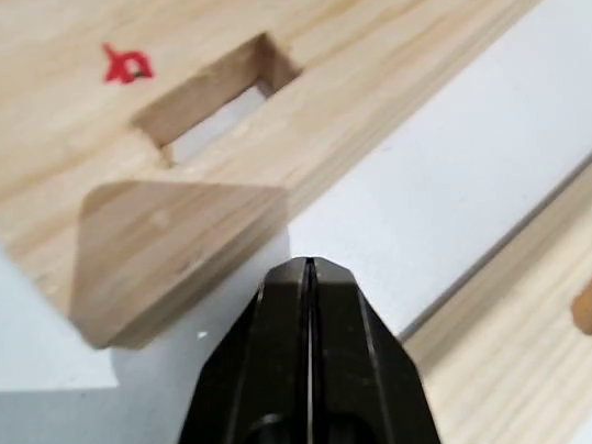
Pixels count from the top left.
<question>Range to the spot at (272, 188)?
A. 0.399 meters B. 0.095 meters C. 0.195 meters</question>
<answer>B. 0.095 meters</answer>
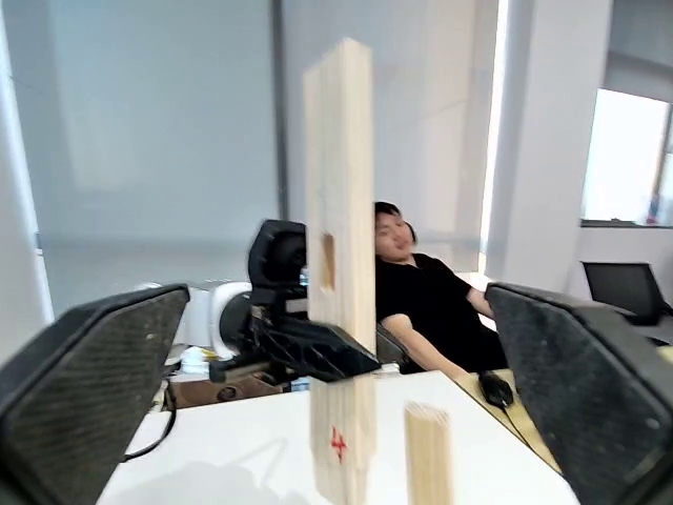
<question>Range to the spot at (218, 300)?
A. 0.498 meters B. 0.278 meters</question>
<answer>B. 0.278 meters</answer>
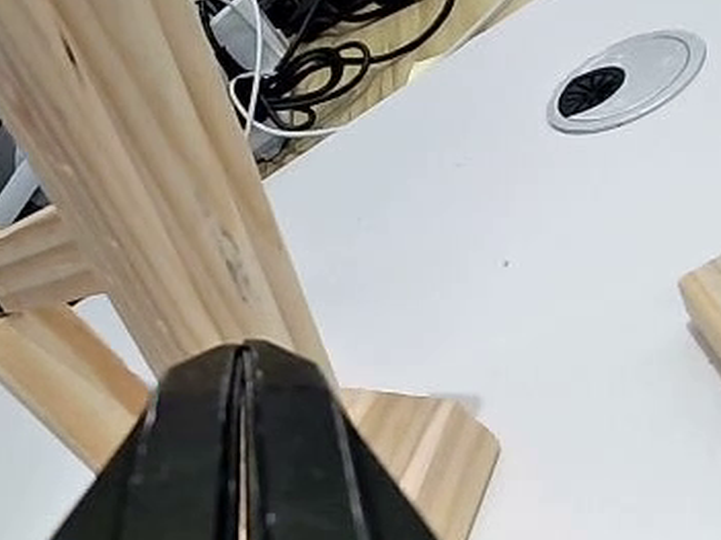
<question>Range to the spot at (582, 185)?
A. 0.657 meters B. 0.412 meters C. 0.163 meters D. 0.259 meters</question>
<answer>D. 0.259 meters</answer>
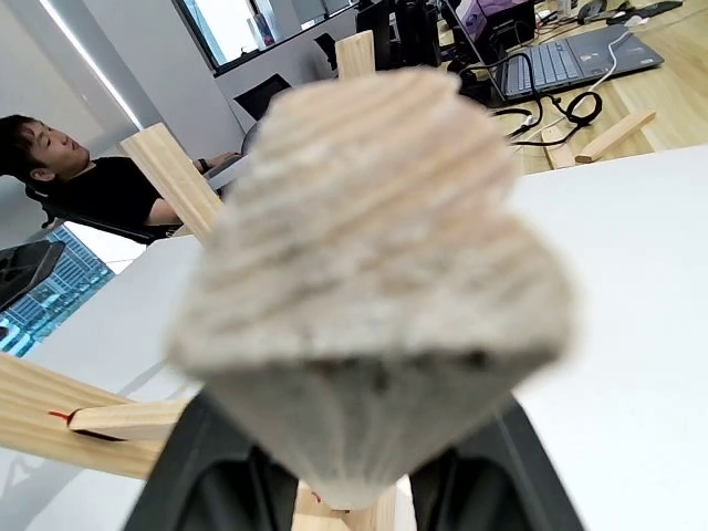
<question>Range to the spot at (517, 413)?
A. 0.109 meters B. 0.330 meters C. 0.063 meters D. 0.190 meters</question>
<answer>C. 0.063 meters</answer>
